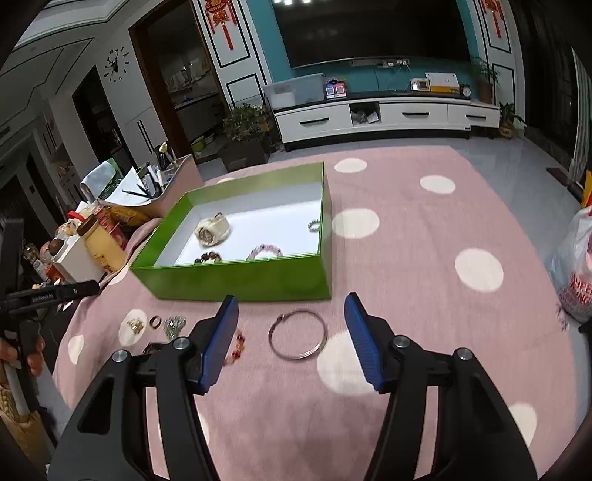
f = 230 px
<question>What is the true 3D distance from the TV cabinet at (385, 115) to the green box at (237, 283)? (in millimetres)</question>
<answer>I'd say 1795 mm.</answer>
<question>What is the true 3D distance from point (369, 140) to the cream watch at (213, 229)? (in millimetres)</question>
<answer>I'd say 1739 mm.</answer>
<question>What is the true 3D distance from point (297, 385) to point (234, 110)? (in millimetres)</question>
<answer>I'd say 2115 mm.</answer>
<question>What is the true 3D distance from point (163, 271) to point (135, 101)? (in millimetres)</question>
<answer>I'd say 2967 mm.</answer>
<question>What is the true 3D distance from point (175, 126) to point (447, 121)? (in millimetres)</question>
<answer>I'd say 2893 mm.</answer>
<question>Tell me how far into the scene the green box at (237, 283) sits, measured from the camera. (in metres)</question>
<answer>0.243 m from the camera.</answer>
